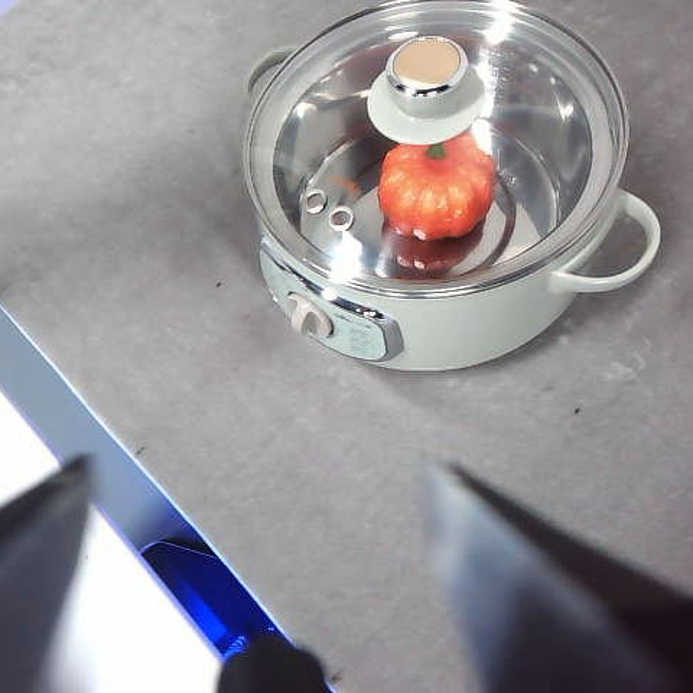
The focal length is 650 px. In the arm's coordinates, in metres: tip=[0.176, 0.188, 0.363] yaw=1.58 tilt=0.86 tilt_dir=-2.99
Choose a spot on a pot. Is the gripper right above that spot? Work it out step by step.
Pot: pixel (443, 311)
Spot straight below the gripper: (339, 620)
Offset right in the image ≈ 0.075 m
Offset up in the image ≈ 0.161 m
Image right, in the arm's axes = (cos(yaw), sin(yaw)) = (cos(1.58), sin(1.58)) = (-0.009, 1.000)
Image up, in the arm's axes = (-sin(yaw), cos(yaw)) = (-1.000, -0.009)
Move = offset right * image right + offset up * image up = 0.075 * (-0.009, 1.000) + 0.161 * (-1.000, -0.009) = (-0.162, 0.074) m
Target = tip + move = (0.176, 0.188) + (-0.162, 0.074) = (0.014, 0.262) m
Length of the move = sqrt((-0.162)^2 + 0.074^2) = 0.178 m
Lined up (within 0.02 m)? 0.178 >= 0.02, so no
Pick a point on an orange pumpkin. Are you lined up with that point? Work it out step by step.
Orange pumpkin: pixel (435, 185)
Spot straight below the gripper: (339, 620)
Offset right in the image ≈ 0.082 m
Offset up in the image ≈ 0.266 m
Image right, in the arm's axes = (cos(yaw), sin(yaw)) = (cos(1.58), sin(1.58)) = (-0.009, 1.000)
Image up, in the arm's axes = (-sin(yaw), cos(yaw)) = (-1.000, -0.009)
Move = offset right * image right + offset up * image up = 0.082 * (-0.009, 1.000) + 0.266 * (-1.000, -0.009) = (-0.267, 0.080) m
Target = tip + move = (0.176, 0.188) + (-0.267, 0.080) = (-0.091, 0.268) m
Length of the move = sqrt((-0.267)^2 + 0.080^2) = 0.279 m
Lined up (within 0.02 m)? 0.279 >= 0.02, so no
